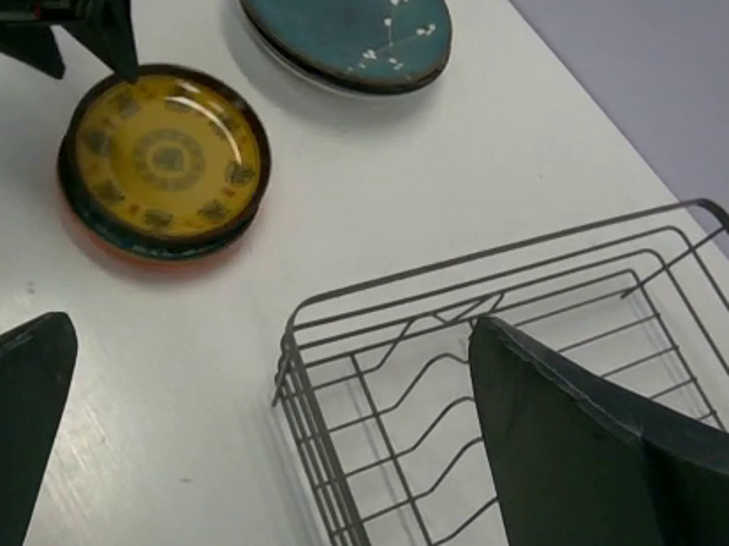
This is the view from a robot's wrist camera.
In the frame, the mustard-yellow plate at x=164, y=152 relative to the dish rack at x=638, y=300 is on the left.
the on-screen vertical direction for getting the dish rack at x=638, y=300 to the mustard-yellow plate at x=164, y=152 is up
